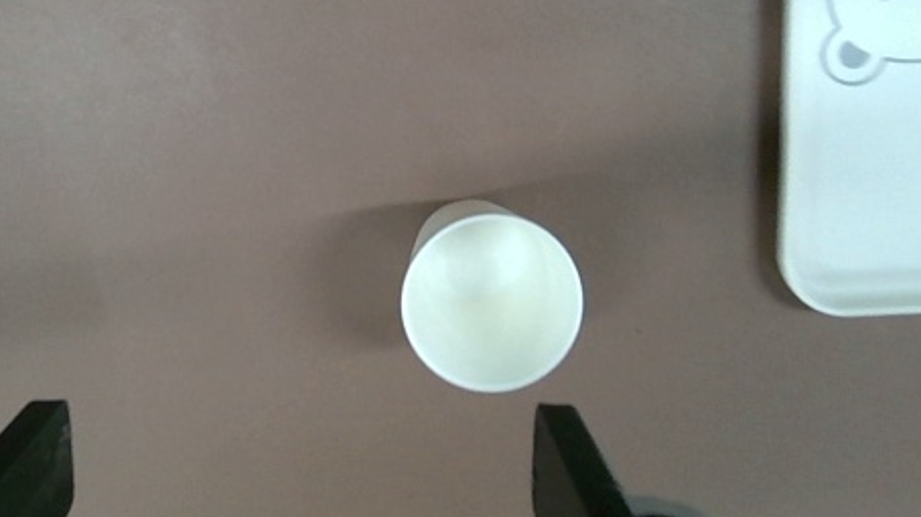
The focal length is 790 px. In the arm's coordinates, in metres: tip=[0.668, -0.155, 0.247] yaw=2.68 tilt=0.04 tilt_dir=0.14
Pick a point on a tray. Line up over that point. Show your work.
Tray: pixel (895, 161)
Spot straight below the gripper: (347, 214)
Gap right in the picture ≈ 0.280 m
Gap up in the picture ≈ 0.024 m
Picture right, in the arm's axes = (cos(yaw), sin(yaw)) = (cos(2.68), sin(2.68)) = (-0.895, 0.445)
Picture up, in the arm's axes = (-sin(yaw), cos(yaw)) = (-0.445, -0.895)
Move = gap right * picture right + gap up * picture up = 0.280 * (-0.895, 0.445) + 0.024 * (-0.445, -0.895) = (-0.261, 0.103) m
New position = tip + move = (0.668, -0.155) + (-0.261, 0.103) = (0.407, -0.052) m
Length of the move = sqrt((-0.261)^2 + 0.103^2) = 0.281 m
Lined up before the move (within 0.02 m)? 0.281 >= 0.02, so no
